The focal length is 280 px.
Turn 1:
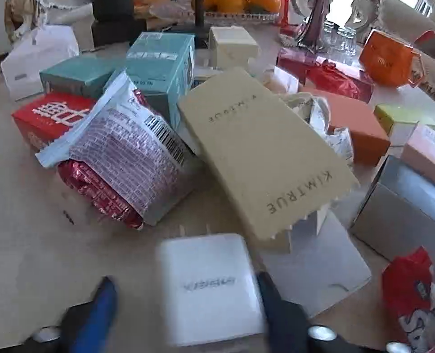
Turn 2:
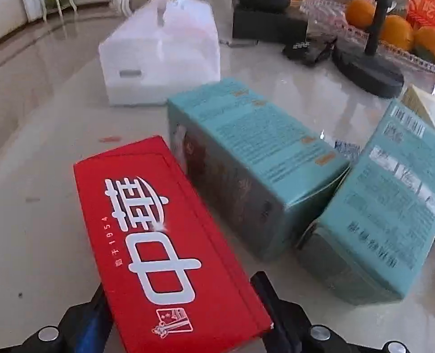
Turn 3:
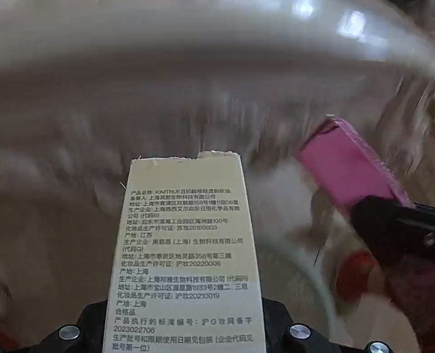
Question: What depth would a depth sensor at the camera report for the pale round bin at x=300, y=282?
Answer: ~315 mm.

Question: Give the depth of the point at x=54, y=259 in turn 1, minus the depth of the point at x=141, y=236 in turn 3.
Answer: 38 mm.

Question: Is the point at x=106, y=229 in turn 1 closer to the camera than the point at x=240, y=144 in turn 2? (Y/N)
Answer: N.

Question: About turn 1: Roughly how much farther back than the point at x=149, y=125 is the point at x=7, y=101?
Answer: ~134 mm.

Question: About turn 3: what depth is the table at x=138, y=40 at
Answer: ~126 mm.

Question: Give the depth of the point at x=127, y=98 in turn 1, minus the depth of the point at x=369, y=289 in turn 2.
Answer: 53 mm.

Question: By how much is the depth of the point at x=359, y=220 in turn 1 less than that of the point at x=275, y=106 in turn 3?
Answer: 93 mm.

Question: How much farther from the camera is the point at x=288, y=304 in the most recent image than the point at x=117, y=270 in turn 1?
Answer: 218 mm.

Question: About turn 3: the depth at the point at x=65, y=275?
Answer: ~448 mm.

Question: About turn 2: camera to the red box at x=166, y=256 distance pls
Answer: ~88 mm.

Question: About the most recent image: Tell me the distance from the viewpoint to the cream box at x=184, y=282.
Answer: ~73 mm.

